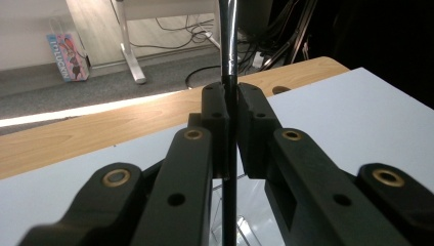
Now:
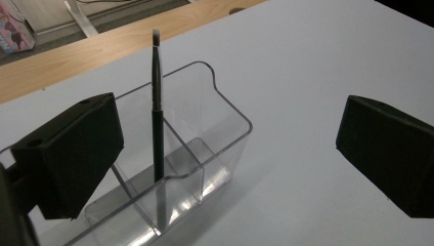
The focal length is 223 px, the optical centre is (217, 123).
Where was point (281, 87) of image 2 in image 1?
hidden
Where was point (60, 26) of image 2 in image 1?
[113, 63]
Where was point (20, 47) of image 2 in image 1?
[77, 78]
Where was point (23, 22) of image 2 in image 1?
[84, 57]
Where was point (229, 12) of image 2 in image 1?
[273, 90]
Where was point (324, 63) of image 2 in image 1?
[362, 154]
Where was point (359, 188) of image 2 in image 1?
out of view
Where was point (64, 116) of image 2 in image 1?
on the gripper
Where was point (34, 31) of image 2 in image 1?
[91, 65]
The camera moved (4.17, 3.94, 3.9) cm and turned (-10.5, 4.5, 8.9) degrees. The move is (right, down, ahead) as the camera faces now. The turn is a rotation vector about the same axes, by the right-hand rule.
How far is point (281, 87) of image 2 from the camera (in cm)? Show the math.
In image 1: hidden, so can't triangulate
Estimated depth ≈ 29.6 cm
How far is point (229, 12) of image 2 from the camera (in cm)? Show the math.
In image 1: (273, 90)
Lens distortion: small
Corrected for the turn = (273, 90) rotated by (10.5, -4.5, -8.9) degrees = (248, 40)
Shift in y = 40 - 12 = 28 px
Pixels from centre = 40 - 123 = -83 px
Depth = (focal length * move down - pixels from centre * move ahead) / shift = (223 * 3.94 - (-83) * 3.9) / 28 = (878.62 - (-323.7)) / 28 = 1202.32 / 28 = 42.9 cm
